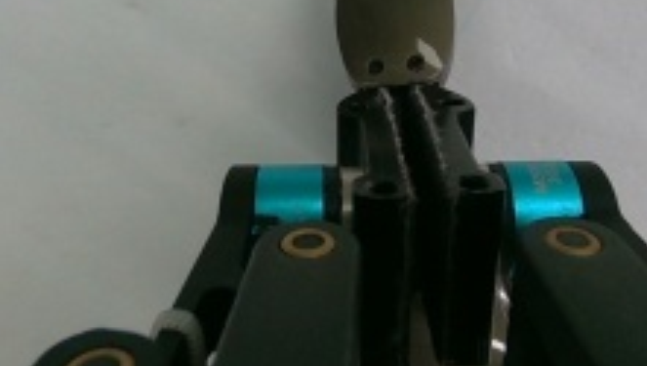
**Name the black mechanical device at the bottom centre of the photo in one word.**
Gripper

**Please determine how far apart the point @ 393,27 and the spot at pixel 162,159 are. Give it in cm. A rough figure will do. Answer in JSON.**
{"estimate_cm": 6}

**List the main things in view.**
robot gripper, olive-grey object with two holes, pale surface

**Let me know the depth of the spot at pixel 279,267. Give it in cm. A rough figure will do. Answer in JSON.**
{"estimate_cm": 7}

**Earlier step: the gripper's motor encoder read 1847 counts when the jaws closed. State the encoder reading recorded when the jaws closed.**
The encoder read 1847 counts when the jaws closed.

**How far is the spot at pixel 212,209 from where the picture was taken, in cm? A rough figure will do. Answer in JSON.**
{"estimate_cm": 13}

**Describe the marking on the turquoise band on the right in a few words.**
faint, pale lettering

